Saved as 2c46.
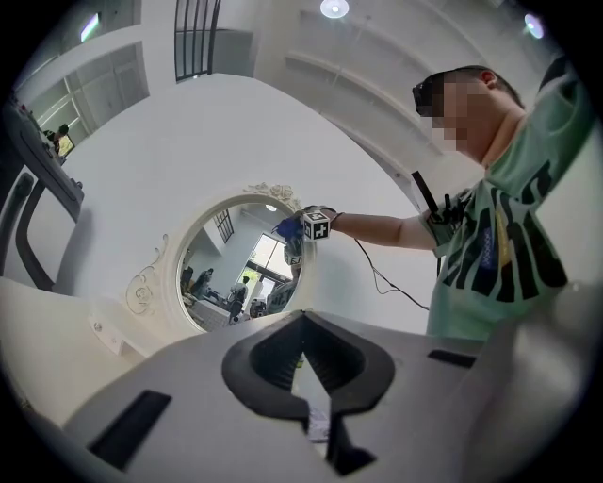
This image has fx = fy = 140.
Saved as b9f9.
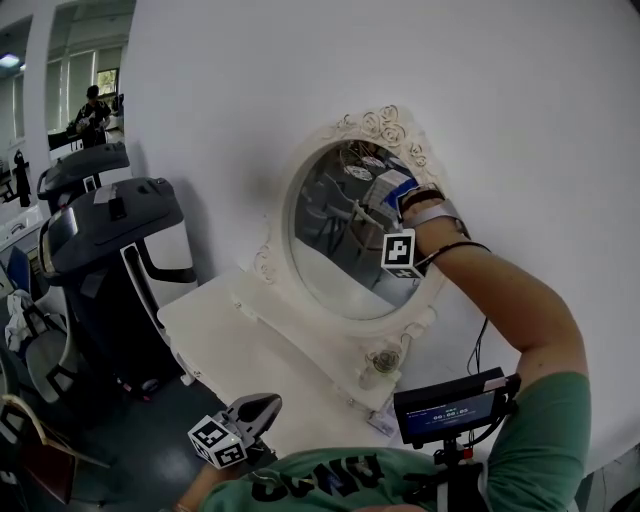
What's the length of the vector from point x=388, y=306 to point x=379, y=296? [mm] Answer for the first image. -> The Euclidean distance from point x=388, y=306 to point x=379, y=296 measures 85 millimetres.
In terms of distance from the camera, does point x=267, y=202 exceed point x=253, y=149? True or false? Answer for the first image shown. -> False.
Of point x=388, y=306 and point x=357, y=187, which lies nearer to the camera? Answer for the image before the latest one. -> The nearer to the camera, of point x=388, y=306 and point x=357, y=187, is point x=388, y=306.
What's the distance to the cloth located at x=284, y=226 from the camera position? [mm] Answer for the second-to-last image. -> Measured from the camera, the cloth located at x=284, y=226 is 579 millimetres away.
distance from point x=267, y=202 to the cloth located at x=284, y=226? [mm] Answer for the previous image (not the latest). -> The vector from point x=267, y=202 to the cloth located at x=284, y=226 has a length of 149 millimetres.
